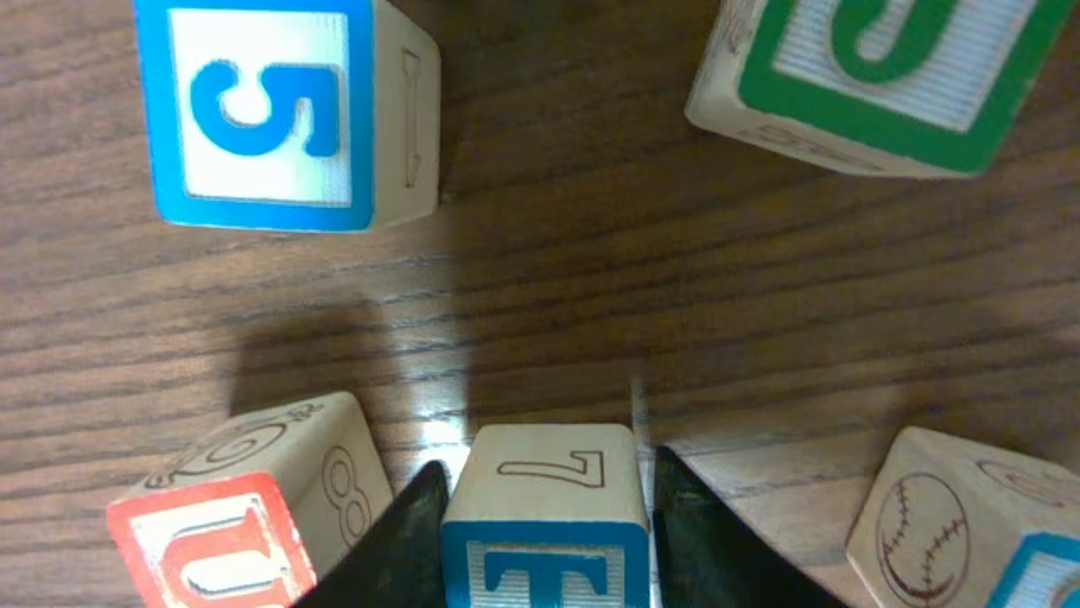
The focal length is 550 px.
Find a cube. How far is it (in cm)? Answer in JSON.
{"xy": [291, 83], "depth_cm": 6.7}
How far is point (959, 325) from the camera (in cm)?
9.5
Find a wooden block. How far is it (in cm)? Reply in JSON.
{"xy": [966, 537], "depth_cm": 7.8}
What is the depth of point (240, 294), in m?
0.107
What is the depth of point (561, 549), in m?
0.075
